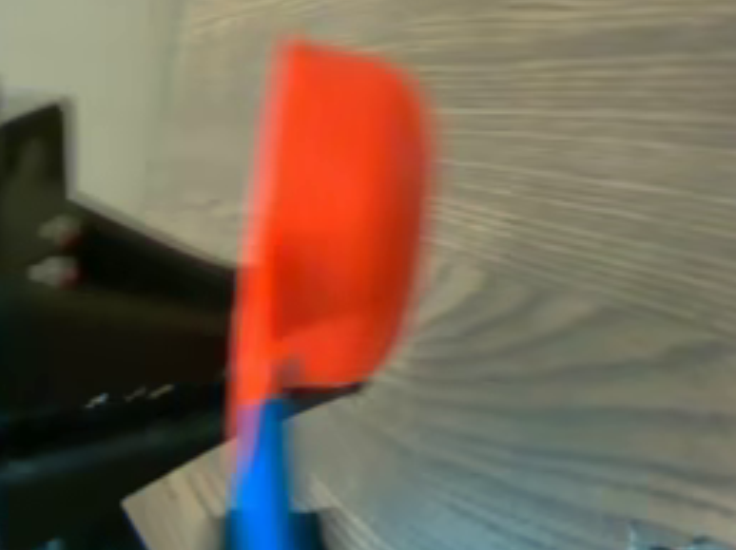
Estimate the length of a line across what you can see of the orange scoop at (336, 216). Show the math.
Actual span ≈ 5.6 cm
Endpoints: (313, 385), (358, 55)
Apparent span = sqrt((358 - 313)^2 + (385 - 55)^2) = 333 px
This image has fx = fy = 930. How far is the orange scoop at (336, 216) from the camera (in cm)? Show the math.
Depth = focal length * actual span / apparent span = 930 * 5.6 / 333 = 15.6 cm
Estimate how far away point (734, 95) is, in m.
0.263
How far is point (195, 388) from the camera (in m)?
0.166
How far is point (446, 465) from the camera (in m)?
0.361
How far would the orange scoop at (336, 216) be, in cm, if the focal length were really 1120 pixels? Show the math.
Depth = focal length * actual span / apparent span = 1120 * 5.6 / 333 = 18.8 cm
